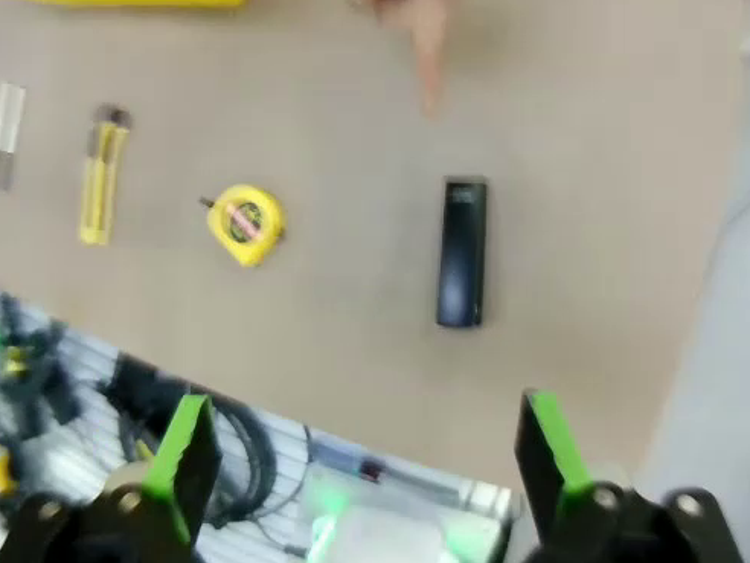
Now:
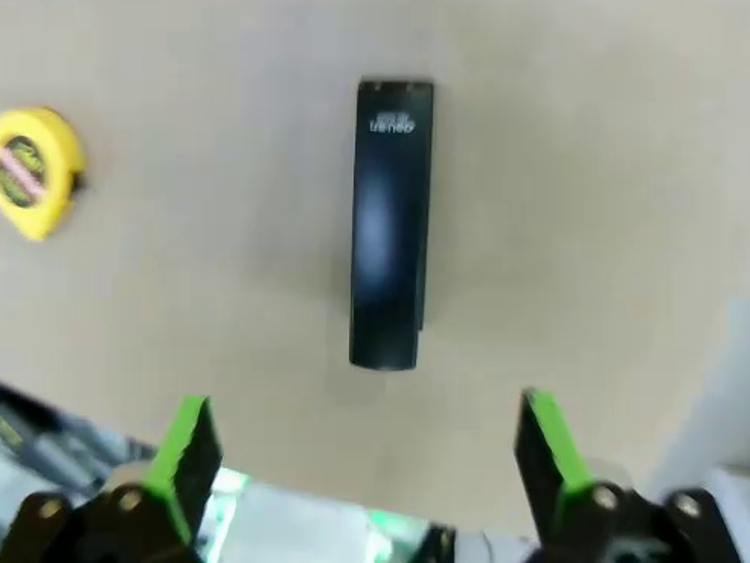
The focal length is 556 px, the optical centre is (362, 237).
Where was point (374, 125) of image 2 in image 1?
[452, 196]
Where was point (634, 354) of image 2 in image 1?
[618, 353]
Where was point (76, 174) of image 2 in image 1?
[280, 228]
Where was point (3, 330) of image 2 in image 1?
[198, 335]
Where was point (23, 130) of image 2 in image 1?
[251, 198]
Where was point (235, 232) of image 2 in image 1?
[374, 269]
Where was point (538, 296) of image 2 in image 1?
[551, 310]
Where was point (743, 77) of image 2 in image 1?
[670, 171]
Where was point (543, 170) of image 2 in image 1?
[550, 232]
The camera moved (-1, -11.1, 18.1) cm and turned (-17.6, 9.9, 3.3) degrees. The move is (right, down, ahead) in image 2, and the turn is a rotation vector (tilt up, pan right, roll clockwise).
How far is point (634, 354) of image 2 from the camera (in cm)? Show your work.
Match in image 1: (618, 353)
Lens distortion: too large to triangulate
Depth by eye ~ 26.4 cm
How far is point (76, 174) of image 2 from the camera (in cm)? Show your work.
Match in image 1: (280, 228)
Lens distortion: too large to triangulate
Depth by eye ~ 25.6 cm
